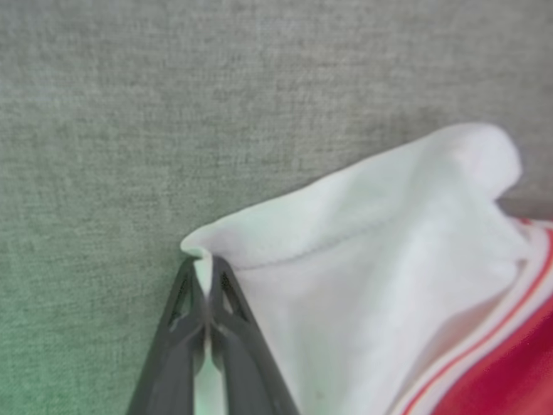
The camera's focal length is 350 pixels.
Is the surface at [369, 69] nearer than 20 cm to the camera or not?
yes

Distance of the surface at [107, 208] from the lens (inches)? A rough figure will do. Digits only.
3

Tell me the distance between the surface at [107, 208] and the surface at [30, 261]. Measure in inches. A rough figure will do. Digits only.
1

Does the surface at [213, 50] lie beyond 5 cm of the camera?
yes

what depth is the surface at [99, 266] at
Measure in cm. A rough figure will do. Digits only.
9

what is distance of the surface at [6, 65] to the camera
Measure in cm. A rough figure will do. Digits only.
8

